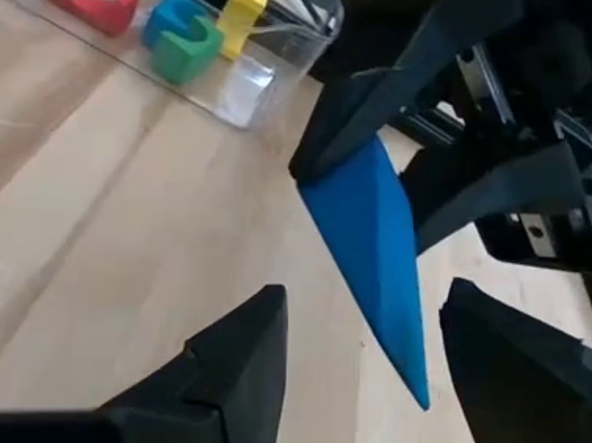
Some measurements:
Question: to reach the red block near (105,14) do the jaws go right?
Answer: nope

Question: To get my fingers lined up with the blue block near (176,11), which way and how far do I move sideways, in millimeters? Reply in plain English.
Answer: The side-to-side move that centers the gripper on the blue block near (176,11) is 121 millimeters to the left.

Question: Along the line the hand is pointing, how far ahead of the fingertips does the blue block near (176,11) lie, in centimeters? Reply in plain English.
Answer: Along where the gripper points, the separation between its tips and the blue block near (176,11) is 32.6 centimeters.

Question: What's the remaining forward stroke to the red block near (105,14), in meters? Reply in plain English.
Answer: The approach depth from the fingertips to the red block near (105,14) is about 0.329 meters.

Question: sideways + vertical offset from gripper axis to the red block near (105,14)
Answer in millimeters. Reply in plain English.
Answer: The in-plane displacement from the gripper axis to the red block near (105,14) amounts to 177 millimeters to the left and 63 millimeters up.

